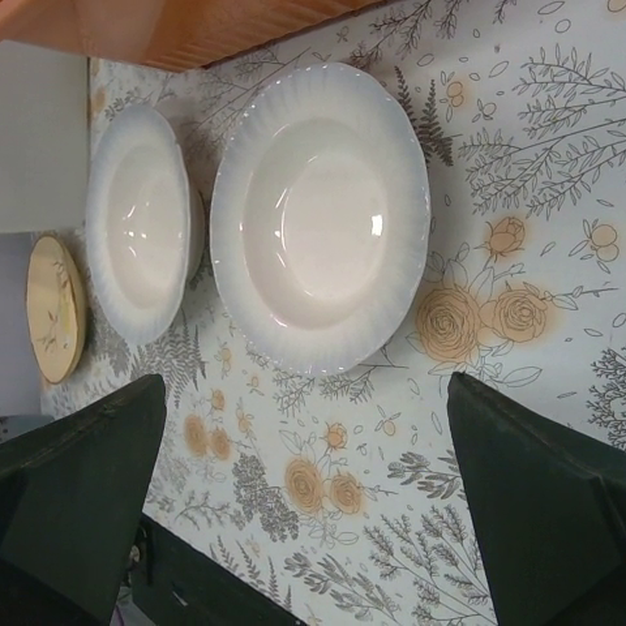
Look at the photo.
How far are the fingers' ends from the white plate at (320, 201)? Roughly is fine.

About 203 millimeters.

